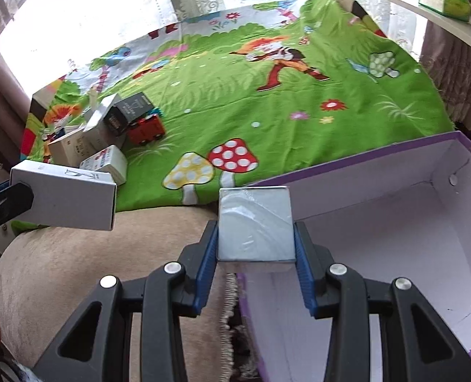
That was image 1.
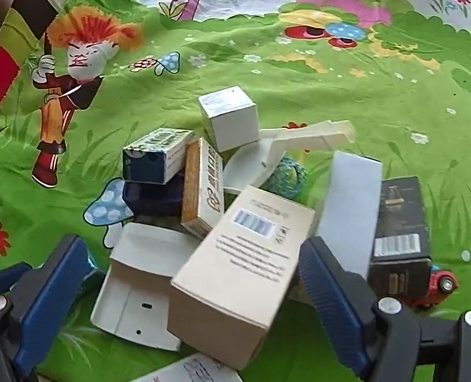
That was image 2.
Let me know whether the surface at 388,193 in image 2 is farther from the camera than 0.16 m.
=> Yes
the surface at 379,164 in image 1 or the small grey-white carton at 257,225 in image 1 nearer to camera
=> The small grey-white carton at 257,225 in image 1 is the nearer one.
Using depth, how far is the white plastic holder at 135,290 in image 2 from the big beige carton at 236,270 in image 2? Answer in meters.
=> Roughly 0.100 m in a straight line.
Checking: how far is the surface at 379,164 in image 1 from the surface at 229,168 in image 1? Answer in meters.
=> Best guess: 0.171 m.
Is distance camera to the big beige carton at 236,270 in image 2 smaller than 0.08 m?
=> No
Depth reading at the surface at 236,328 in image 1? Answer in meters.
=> 0.174 m.
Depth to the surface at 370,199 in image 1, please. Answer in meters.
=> Somewhere near 0.279 m.
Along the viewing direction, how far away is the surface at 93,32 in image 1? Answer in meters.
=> 0.526 m or so.
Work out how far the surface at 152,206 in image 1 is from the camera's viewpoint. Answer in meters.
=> Looks like 0.250 m.
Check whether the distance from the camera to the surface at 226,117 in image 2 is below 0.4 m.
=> Yes
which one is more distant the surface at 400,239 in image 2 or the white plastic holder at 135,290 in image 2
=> The farther one is the white plastic holder at 135,290 in image 2.
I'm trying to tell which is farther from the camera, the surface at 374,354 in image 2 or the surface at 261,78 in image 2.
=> The farther one is the surface at 261,78 in image 2.
